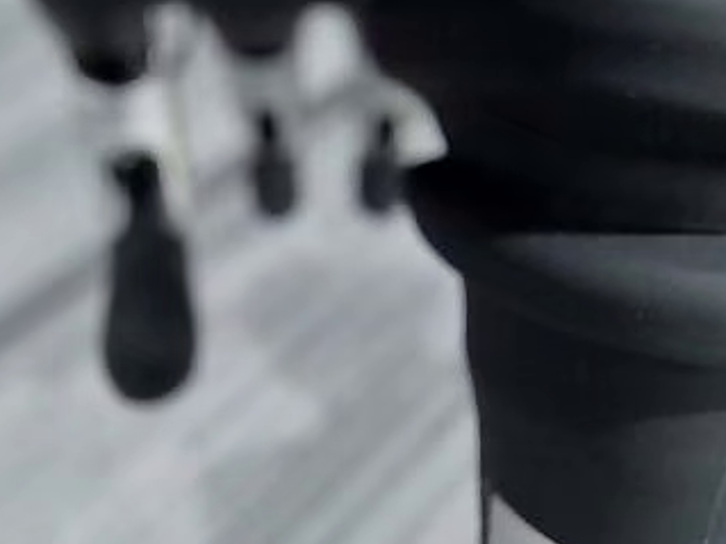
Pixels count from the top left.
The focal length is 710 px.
<question>How far does the spot at pixel x=567, y=21 lie from the point of view of this shot?</question>
<answer>0.072 m</answer>
<question>From the camera, how far is the spot at pixel x=572, y=14?</question>
<answer>0.072 m</answer>
<question>Say how far the spot at pixel x=652, y=42 is from the spot at pixel x=23, y=281.</question>
<answer>0.665 m</answer>
<question>Could you estimate how far the spot at pixel x=652, y=42 is from the camera?</question>
<answer>0.070 m</answer>
<question>Depth order question: does the spot at pixel x=17, y=121 come after the spot at pixel x=105, y=431 going away from the camera? True or false?</question>
<answer>True</answer>
